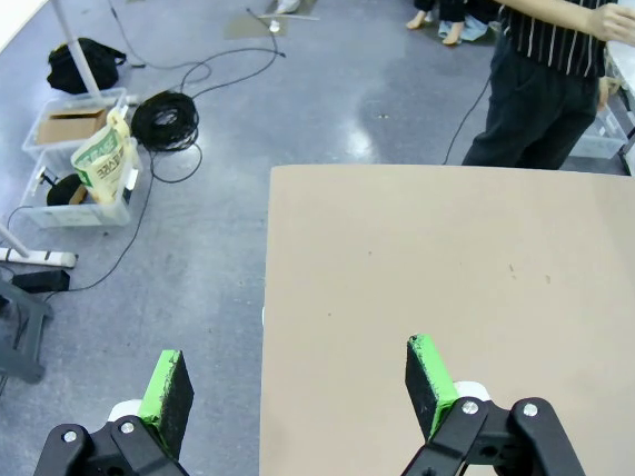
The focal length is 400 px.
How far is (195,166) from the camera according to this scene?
185.9cm

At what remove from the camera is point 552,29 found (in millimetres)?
732

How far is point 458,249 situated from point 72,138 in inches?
77.97

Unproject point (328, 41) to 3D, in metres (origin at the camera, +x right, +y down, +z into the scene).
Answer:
(0.069, -1.229, 2.312)

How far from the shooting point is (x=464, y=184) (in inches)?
22.15

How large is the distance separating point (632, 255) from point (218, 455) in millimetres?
1346

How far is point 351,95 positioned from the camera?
2.049 meters

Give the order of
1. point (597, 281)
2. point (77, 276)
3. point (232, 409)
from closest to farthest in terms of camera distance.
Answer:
1. point (597, 281)
2. point (232, 409)
3. point (77, 276)

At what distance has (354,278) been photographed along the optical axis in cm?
49.2

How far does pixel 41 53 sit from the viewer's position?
2.596 meters

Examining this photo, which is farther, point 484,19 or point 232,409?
point 484,19

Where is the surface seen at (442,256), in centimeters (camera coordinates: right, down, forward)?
(16.2, 2.3, 50.5)

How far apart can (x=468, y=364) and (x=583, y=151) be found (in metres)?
1.906

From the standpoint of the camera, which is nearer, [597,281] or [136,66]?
[597,281]

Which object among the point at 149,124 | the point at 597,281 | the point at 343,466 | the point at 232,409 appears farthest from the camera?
the point at 149,124

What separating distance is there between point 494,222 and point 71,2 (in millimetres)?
4396

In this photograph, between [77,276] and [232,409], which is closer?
[232,409]

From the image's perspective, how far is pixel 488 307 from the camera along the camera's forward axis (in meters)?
0.467

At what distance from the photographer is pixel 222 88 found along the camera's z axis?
6.990 ft

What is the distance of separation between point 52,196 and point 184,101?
860 millimetres

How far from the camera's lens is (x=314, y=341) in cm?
45.3

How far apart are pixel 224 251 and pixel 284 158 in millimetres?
536

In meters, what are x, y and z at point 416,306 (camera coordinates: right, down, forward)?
(0.120, 0.082, 0.472)
